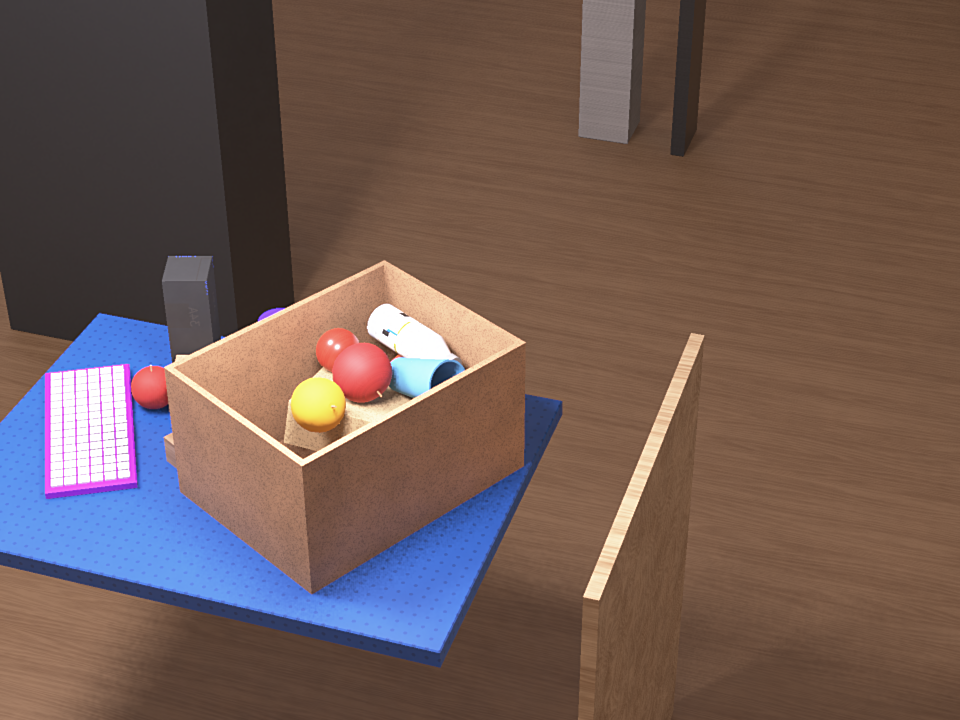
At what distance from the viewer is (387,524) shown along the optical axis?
2453 millimetres

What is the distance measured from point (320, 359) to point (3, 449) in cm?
50.5

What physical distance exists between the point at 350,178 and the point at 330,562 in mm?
2323

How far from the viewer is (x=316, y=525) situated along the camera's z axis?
2346mm

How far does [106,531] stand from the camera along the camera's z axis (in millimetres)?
2509

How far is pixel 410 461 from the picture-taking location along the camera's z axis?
242.9 centimetres

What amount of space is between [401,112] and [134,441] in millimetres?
2389

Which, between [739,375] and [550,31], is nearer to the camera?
[739,375]

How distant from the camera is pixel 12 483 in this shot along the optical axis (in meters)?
2.596

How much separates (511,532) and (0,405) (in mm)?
1156

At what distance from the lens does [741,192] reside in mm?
4534

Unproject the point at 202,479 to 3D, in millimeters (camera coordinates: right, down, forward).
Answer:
(-388, 167, 2507)

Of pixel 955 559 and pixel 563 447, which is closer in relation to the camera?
pixel 955 559

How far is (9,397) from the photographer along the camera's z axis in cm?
382.6

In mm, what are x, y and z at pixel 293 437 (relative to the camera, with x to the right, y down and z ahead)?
(-260, 108, 2501)

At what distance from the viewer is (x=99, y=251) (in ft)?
12.534

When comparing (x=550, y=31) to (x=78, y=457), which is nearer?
(x=78, y=457)
